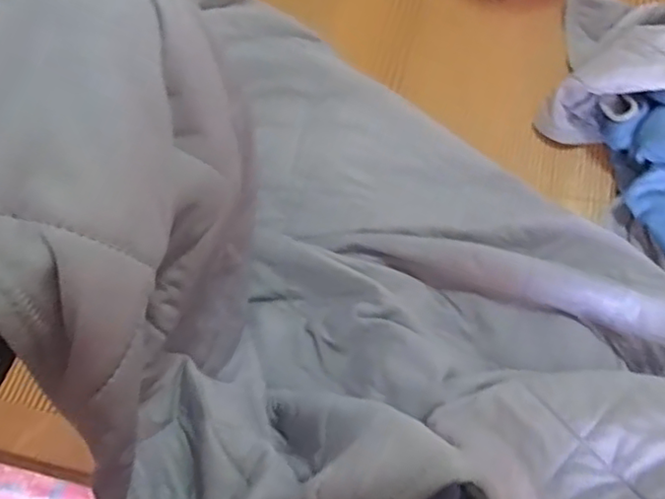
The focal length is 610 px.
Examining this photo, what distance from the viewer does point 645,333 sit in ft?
1.893

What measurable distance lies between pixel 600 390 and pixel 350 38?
53.9 cm

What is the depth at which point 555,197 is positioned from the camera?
0.711 meters

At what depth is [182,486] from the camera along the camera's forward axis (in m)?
0.384

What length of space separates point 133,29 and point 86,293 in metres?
0.123

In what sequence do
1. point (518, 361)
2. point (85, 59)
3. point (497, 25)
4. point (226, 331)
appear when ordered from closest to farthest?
point (85, 59) < point (226, 331) < point (518, 361) < point (497, 25)

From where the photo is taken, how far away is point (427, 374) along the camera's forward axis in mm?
592

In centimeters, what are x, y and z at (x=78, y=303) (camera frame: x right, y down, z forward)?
(-10.3, 2.1, 26.9)

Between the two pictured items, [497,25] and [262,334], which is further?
[497,25]

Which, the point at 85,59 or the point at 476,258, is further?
the point at 476,258

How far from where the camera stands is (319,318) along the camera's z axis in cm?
65.5

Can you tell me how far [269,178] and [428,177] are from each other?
18.9 cm

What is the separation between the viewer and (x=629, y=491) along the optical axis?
1.680 feet

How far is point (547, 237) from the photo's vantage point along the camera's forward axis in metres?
0.672

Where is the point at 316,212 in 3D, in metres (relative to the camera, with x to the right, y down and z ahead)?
(-0.015, -0.046, 0.722)

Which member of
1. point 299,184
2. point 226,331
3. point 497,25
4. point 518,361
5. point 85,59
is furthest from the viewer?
point 497,25

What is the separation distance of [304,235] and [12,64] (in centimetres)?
47.4

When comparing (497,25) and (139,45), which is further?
(497,25)

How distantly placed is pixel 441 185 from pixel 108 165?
0.509 meters

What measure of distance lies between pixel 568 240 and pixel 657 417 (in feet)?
0.688

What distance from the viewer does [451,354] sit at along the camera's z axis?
620 mm

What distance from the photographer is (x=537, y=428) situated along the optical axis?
55.4 cm

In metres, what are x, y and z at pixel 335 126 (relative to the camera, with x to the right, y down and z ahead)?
(0.006, -0.152, 0.740)
